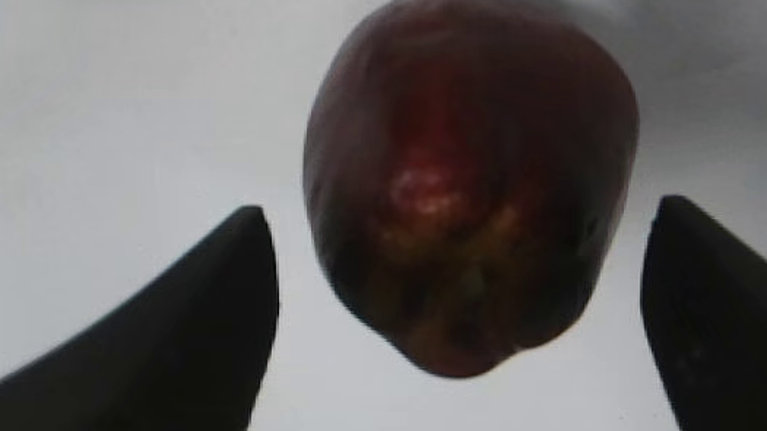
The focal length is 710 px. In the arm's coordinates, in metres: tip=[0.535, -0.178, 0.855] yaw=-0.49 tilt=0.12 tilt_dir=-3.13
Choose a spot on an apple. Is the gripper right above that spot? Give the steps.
Apple: pixel (493, 230)
Spot straight below the gripper: (462, 262)
Offset right in the picture ≈ 0.006 m
Offset up in the picture ≈ 0.012 m
Picture right, in the arm's axes = (cos(yaw), sin(yaw)) = (cos(-0.49), sin(-0.49)) = (0.882, -0.471)
Picture up, in the arm's axes = (-sin(yaw), cos(yaw)) = (0.471, 0.882)
Move = offset right × picture right + offset up × picture up = 0.006 × (0.882, -0.471) + 0.012 × (0.471, 0.882) = (0.011, 0.008) m
New position = tip + move = (0.535, -0.178) + (0.011, 0.008) = (0.546, -0.170) m
Length of the move = √(0.011² + 0.008²) = 0.014 m
Lined up (within 0.02 m)? 0.014 < 0.02, so yes
